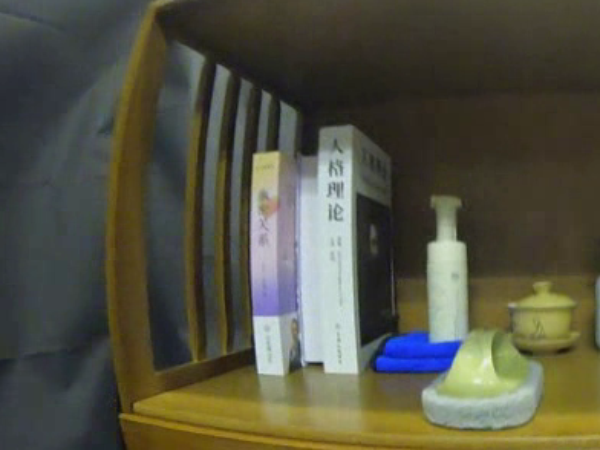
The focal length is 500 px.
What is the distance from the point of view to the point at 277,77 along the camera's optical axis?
0.574 meters

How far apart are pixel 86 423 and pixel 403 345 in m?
0.717

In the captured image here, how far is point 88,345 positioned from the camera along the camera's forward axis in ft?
2.919

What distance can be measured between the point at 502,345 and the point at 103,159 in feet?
3.072

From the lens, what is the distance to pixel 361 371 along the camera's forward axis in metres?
0.448

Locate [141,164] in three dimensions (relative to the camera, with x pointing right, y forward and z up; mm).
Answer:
(-133, 395, 58)

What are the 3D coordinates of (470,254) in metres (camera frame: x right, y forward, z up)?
(0.206, 0.583, -0.041)

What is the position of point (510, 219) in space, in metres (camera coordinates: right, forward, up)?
(0.251, 0.568, 0.011)

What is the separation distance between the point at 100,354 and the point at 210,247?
54.1cm

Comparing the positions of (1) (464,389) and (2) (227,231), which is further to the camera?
(2) (227,231)

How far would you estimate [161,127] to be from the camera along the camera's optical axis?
43.02 inches

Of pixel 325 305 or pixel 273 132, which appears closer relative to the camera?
pixel 325 305

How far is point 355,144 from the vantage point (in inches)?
18.95

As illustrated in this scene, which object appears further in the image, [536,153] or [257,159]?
[536,153]

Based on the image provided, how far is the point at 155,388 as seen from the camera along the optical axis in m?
0.389

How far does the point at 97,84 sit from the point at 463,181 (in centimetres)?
86.0

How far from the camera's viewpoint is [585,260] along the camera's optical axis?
0.521m

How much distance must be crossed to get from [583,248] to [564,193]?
8.2cm

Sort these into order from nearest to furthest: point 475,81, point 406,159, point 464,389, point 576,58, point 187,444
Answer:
point 464,389 < point 187,444 < point 576,58 < point 475,81 < point 406,159

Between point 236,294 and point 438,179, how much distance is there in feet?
0.965

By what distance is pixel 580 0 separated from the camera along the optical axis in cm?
33.8

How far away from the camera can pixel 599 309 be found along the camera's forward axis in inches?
17.32

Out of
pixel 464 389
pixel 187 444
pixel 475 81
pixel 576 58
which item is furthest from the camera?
pixel 475 81
